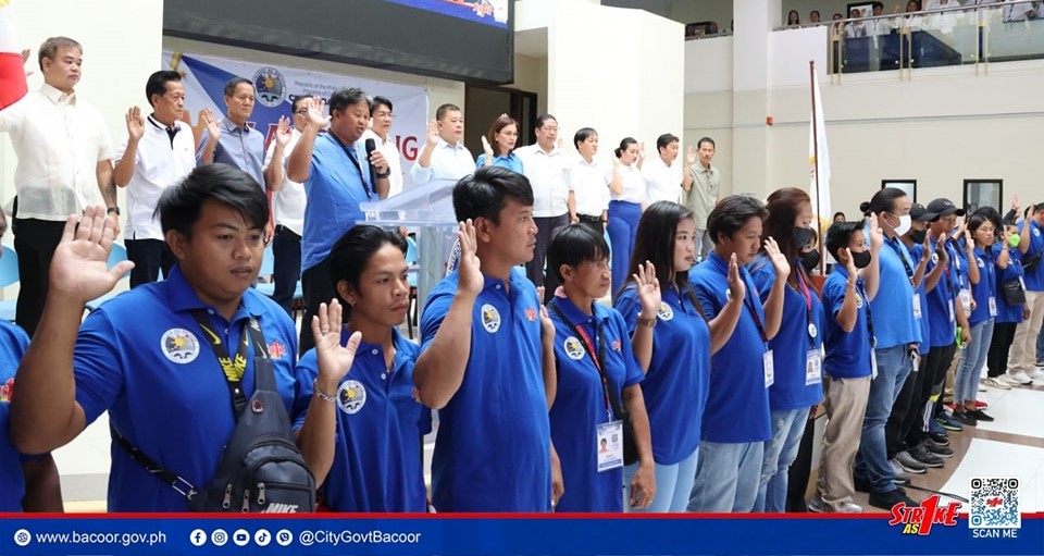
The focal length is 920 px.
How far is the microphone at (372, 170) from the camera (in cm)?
395.1
